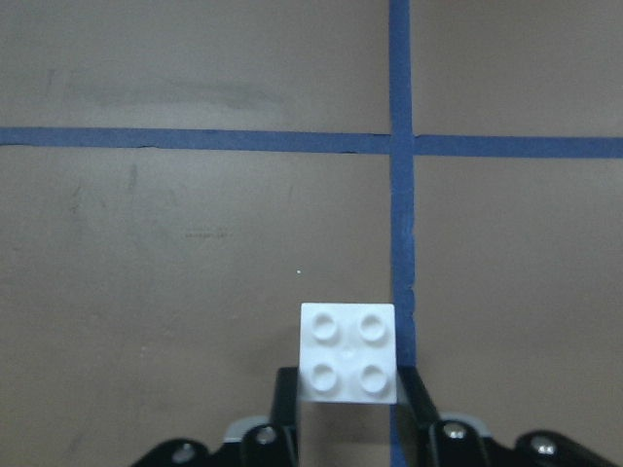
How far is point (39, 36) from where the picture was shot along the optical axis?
0.753 feet

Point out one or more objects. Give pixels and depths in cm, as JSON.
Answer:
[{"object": "block", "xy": [349, 353], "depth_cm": 15.1}]

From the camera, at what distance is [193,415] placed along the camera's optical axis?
0.173 metres

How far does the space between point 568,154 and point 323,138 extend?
0.352ft

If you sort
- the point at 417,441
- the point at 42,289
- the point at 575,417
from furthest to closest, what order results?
the point at 42,289
the point at 575,417
the point at 417,441

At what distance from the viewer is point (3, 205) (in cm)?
20.3

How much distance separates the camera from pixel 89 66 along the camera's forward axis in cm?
22.2

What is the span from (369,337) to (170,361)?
0.083m

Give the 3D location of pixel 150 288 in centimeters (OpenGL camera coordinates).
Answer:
(-7.0, -2.4, -18.9)

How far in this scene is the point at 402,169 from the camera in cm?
19.8

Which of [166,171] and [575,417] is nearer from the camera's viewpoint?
[575,417]

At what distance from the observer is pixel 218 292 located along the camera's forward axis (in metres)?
0.187

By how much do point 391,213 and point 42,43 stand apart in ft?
0.645

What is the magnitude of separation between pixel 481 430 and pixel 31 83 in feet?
0.806

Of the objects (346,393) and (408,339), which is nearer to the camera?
(346,393)

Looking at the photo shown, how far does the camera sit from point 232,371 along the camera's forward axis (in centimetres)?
17.7

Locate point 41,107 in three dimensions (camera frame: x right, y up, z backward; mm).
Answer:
(-134, 60, -217)

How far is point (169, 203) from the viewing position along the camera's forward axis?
199mm
